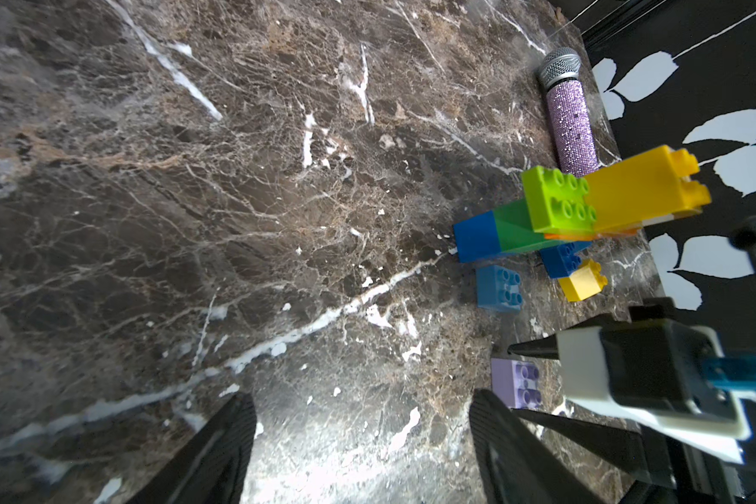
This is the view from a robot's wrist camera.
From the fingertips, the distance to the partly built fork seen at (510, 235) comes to 16.5 cm.
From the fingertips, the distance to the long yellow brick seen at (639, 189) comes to 17.4 cm.
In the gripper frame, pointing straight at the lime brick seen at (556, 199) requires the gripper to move up.
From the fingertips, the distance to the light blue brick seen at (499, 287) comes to 18.4 cm.
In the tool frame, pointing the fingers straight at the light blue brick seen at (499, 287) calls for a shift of 11.6 cm right and 5.2 cm down.
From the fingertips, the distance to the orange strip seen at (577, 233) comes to 15.4 cm.
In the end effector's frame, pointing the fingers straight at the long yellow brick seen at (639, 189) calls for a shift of 14.7 cm right and 4.2 cm up.
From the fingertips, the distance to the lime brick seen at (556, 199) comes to 13.6 cm.
